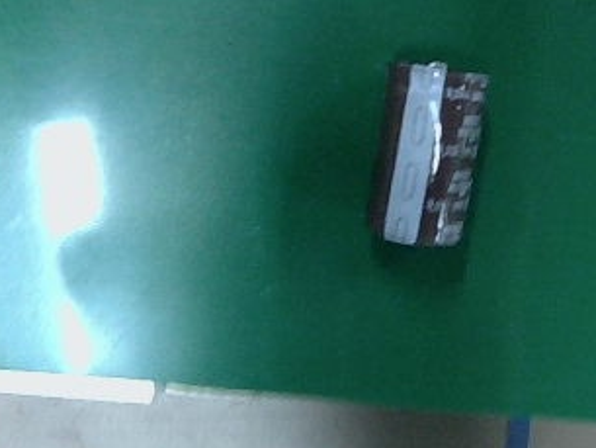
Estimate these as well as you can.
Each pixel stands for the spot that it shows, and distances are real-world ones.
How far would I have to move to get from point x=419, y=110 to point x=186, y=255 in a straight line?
8.3cm.
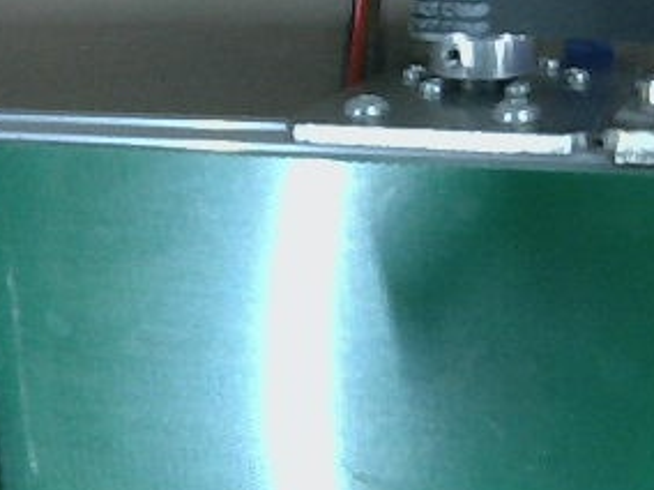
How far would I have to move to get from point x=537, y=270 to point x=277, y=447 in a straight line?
5.8cm.
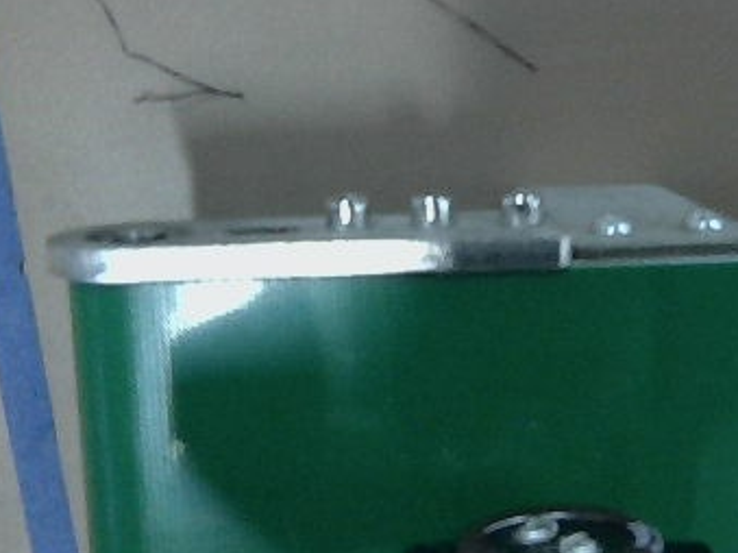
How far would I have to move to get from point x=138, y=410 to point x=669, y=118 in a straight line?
13.4cm.
